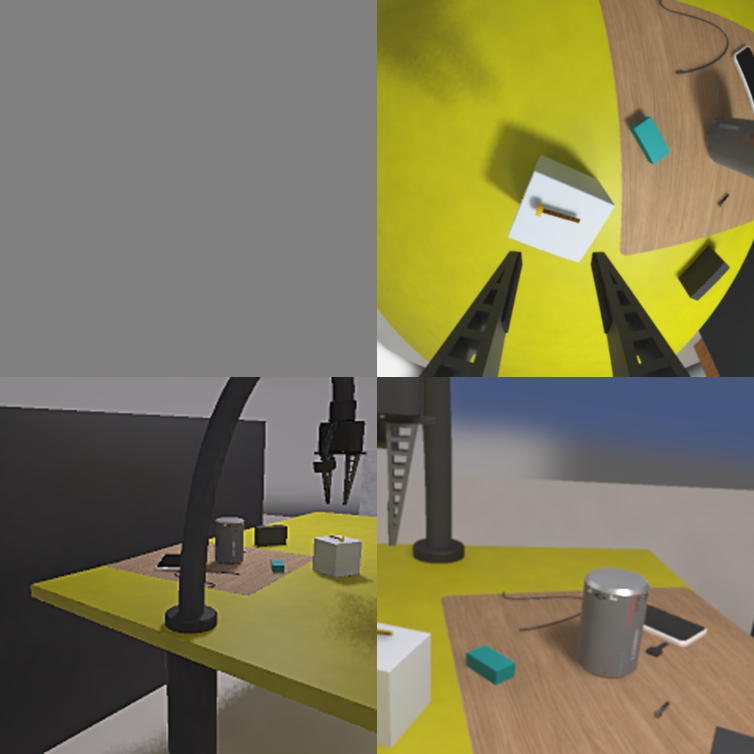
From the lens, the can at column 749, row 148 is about 6 inches away.
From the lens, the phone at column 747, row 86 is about 8 inches away.
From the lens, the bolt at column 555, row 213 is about 7 inches away.
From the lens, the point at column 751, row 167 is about 6 inches away.
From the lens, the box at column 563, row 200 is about 7 inches away.
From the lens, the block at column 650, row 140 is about 9 inches away.
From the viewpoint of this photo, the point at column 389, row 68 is 7 inches away.
